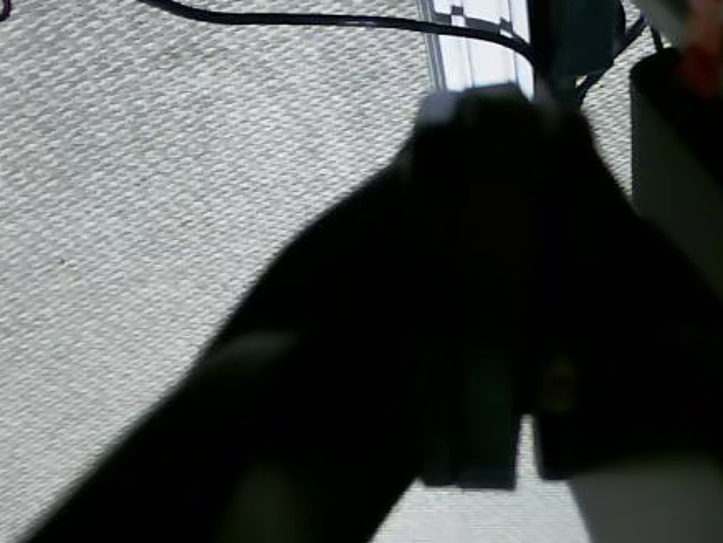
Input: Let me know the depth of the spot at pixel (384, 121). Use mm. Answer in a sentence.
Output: The spot at pixel (384, 121) is at a depth of 690 mm.
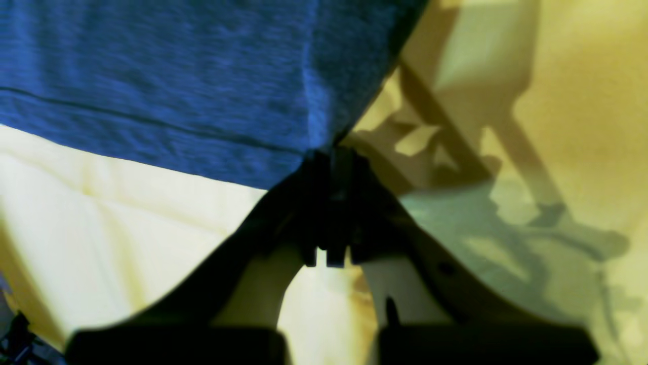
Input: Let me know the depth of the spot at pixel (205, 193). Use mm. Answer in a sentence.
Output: The spot at pixel (205, 193) is at a depth of 166 mm.
